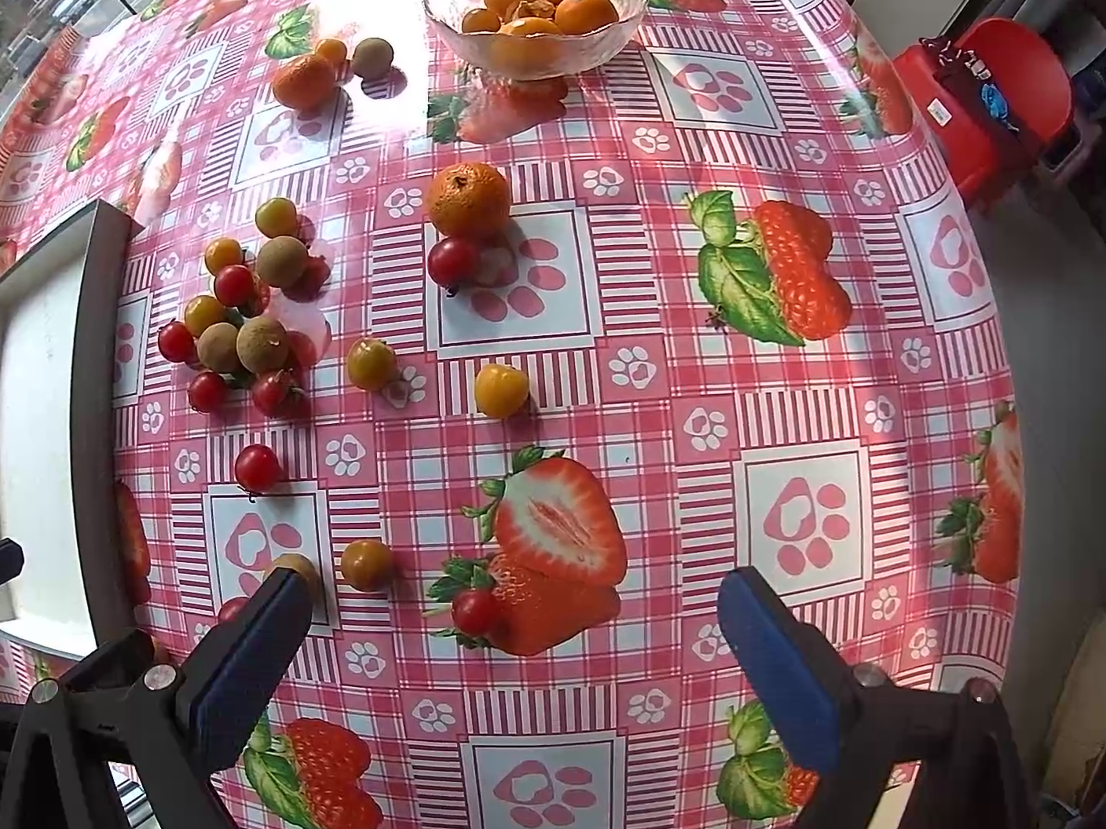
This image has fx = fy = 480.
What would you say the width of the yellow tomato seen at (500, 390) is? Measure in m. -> The true width of the yellow tomato seen at (500, 390) is 0.021 m.
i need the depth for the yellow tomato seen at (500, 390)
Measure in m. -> From the lens, the yellow tomato seen at (500, 390) is about 0.183 m away.
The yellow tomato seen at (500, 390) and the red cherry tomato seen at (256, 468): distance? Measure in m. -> The distance from the yellow tomato seen at (500, 390) to the red cherry tomato seen at (256, 468) is 0.112 m.
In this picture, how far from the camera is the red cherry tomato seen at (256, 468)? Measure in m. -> From the lens, the red cherry tomato seen at (256, 468) is about 0.190 m away.
